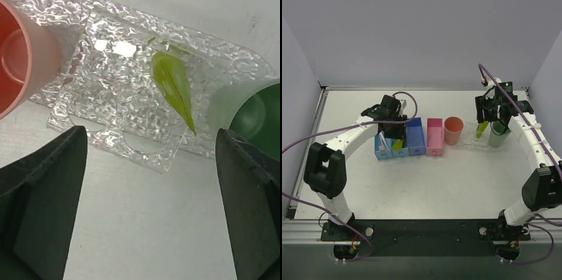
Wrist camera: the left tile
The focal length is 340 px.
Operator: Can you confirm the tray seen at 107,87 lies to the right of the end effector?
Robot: No
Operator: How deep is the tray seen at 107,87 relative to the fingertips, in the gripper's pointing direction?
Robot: 0.138 meters
